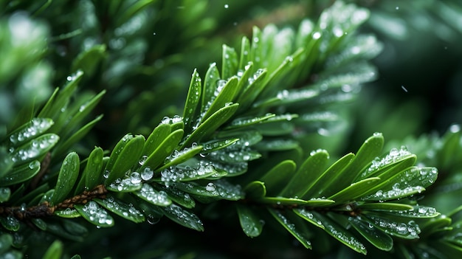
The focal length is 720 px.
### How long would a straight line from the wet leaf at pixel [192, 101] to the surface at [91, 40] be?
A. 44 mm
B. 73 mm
B

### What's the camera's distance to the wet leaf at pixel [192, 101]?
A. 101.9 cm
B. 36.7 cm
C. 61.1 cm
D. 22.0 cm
D

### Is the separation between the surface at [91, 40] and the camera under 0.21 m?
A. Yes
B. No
B

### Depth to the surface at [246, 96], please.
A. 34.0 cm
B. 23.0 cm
B

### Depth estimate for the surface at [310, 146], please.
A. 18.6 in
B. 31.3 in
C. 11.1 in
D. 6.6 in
C

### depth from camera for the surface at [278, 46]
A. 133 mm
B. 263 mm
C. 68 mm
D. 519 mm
B

